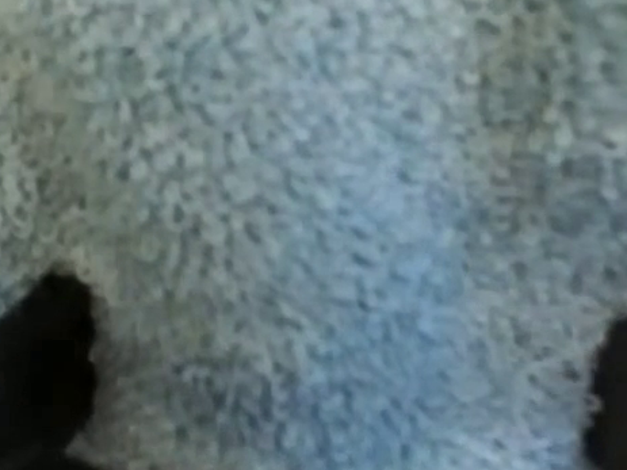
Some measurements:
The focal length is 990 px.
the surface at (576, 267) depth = 5.6 inches
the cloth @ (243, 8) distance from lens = 5.1 inches
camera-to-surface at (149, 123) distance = 5.3 inches
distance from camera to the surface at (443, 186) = 5.6 inches
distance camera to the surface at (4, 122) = 5.5 inches
